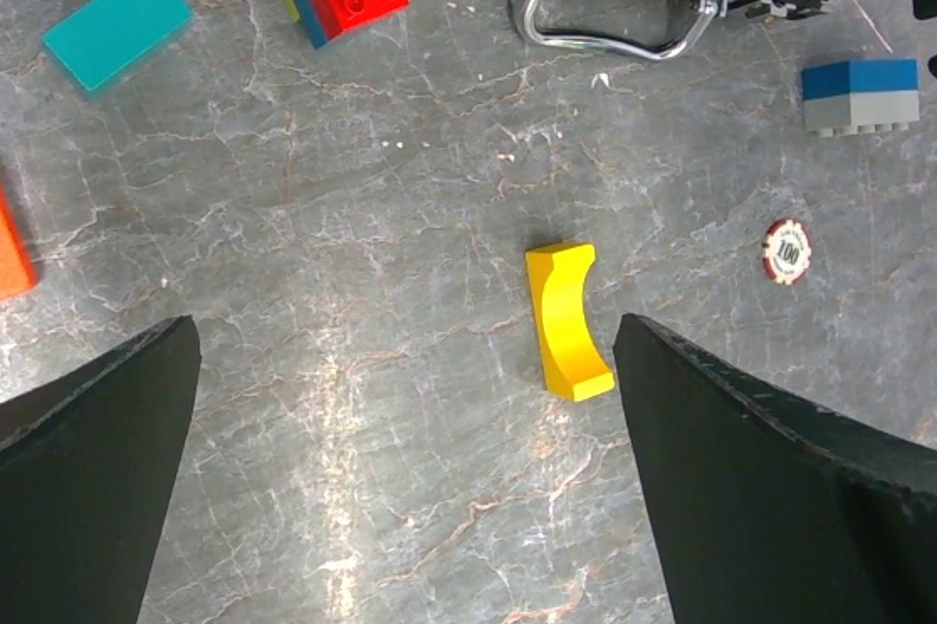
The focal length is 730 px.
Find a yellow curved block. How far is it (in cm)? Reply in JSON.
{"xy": [580, 379], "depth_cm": 36.1}
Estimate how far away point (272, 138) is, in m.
0.318
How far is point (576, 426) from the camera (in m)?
0.389
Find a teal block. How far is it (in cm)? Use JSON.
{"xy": [135, 15], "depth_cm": 27.1}
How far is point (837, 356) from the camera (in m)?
0.473
